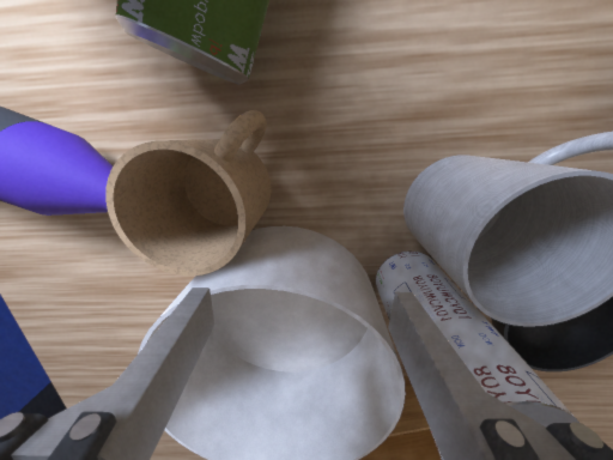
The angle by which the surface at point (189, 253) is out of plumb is 0 deg.
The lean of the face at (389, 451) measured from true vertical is 0 deg.
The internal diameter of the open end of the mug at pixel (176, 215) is 6.5 centimeters.
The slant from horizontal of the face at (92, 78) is 0 deg.
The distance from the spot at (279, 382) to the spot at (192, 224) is 18.2 centimeters.
